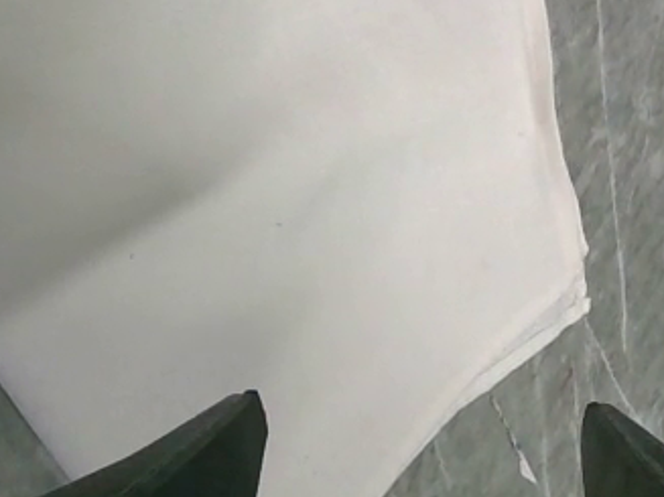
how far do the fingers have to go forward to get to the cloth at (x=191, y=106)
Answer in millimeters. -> 123 mm
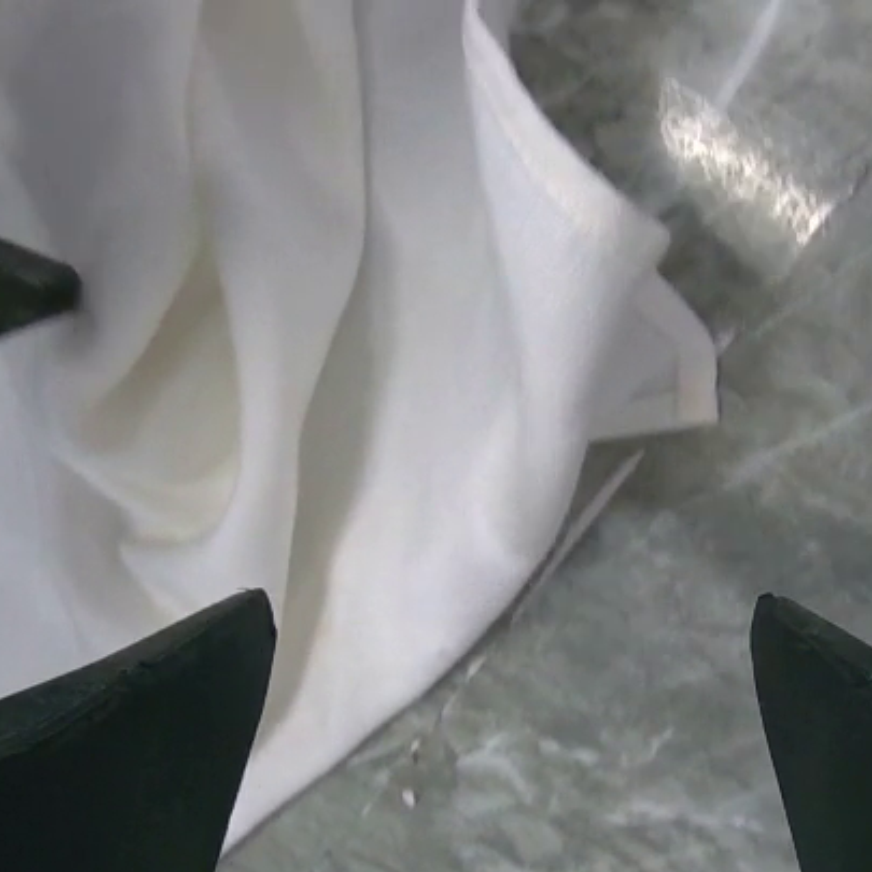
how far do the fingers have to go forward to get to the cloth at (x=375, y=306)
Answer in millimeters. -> 112 mm
